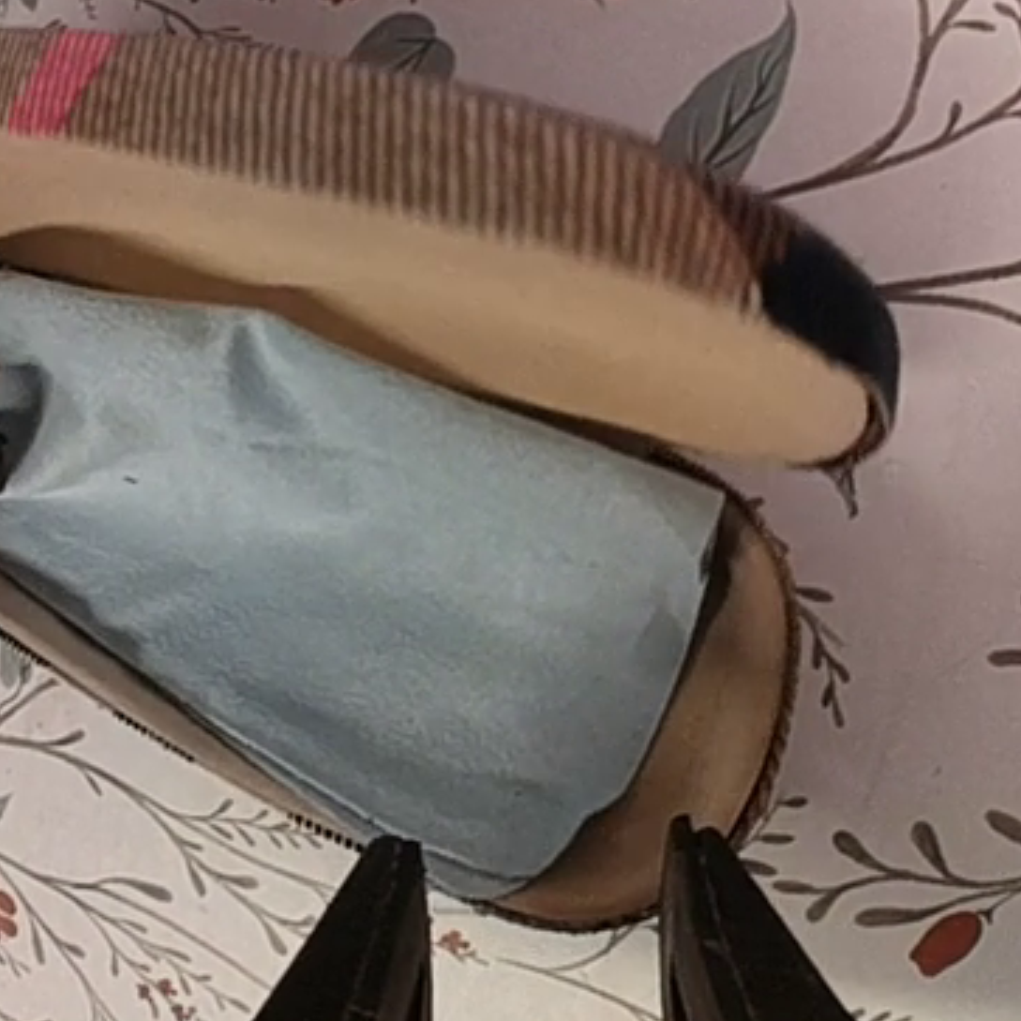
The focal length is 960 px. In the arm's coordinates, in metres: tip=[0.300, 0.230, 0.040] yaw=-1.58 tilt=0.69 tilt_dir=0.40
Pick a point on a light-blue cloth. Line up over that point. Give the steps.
Light-blue cloth: at (423, 597)
Spot straight below the gripper: (613, 804)
Error right in the picture ≈ -0.024 m
Error up in the picture ≈ 0.030 m
Picture right, in the arm's axes = (cos(yaw), sin(yaw)) = (cos(-1.58), sin(-1.58)) = (-0.009, -1.000)
Picture up, in the arm's axes = (-sin(yaw), cos(yaw)) = (1.000, -0.009)
Move = error right × picture right + error up × picture up = -0.024 × (-0.009, -1.000) + 0.030 × (1.000, -0.009) = (0.030, 0.024) m
Goal = tip + move = (0.300, 0.230) + (0.030, 0.024) = (0.330, 0.254) m
Length of the move = √(0.030² + 0.024²) = 0.038 m
Lined up already (within 0.02 m)? 0.038 ≥ 0.02, so no
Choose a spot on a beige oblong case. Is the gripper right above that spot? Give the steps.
Beige oblong case: at (434, 206)
Spot straight below the gripper: (613, 804)
Error right in the picture ≈ -0.007 m
Error up in the picture ≈ 0.071 m
Picture right, in the arm's axes = (cos(yaw), sin(yaw)) = (cos(-1.58), sin(-1.58)) = (-0.009, -1.000)
Picture up, in the arm's axes = (-sin(yaw), cos(yaw)) = (1.000, -0.009)
Move = error right × picture right + error up × picture up = -0.007 × (-0.009, -1.000) + 0.071 × (1.000, -0.009) = (0.071, 0.006) m
Goal = tip + move = (0.300, 0.230) + (0.071, 0.006) = (0.371, 0.236) m
Length of the move = √(0.071² + 0.006²) = 0.071 m
Lined up (within 0.02 m)? 0.071 ≥ 0.02, so no
